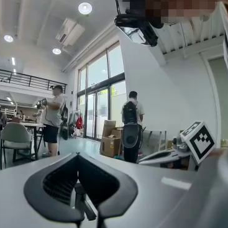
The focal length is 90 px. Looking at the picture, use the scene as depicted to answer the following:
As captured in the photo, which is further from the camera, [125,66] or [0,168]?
[125,66]

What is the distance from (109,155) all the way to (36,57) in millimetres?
7392

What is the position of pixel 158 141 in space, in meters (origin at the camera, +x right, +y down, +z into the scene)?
(1.157, 0.695, 2.450)

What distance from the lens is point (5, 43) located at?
228.7cm

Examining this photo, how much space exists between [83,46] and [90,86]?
9.104 feet

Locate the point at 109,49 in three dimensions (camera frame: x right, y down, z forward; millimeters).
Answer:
(-9, -3251, 4275)

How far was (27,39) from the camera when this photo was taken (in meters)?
3.191

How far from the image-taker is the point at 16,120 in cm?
111.6

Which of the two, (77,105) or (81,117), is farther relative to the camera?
(77,105)

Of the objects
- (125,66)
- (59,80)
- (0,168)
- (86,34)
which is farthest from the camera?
(59,80)

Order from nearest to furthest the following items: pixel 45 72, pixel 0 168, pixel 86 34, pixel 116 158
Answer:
pixel 0 168
pixel 116 158
pixel 86 34
pixel 45 72

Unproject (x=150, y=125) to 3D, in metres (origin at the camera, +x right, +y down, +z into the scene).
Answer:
(1.007, 0.325, 2.737)

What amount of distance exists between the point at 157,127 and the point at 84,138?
3455mm

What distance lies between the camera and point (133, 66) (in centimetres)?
312.4

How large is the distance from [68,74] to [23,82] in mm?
3457

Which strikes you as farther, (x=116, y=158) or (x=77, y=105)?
(x=77, y=105)

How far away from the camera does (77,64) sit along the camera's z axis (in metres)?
5.383

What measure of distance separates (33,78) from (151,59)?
258.69 inches

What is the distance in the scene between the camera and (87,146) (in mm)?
3269

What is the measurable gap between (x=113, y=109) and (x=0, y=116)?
460.1 centimetres

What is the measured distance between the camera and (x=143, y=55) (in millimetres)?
2905

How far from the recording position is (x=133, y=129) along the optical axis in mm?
1946

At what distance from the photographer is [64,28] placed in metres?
3.028
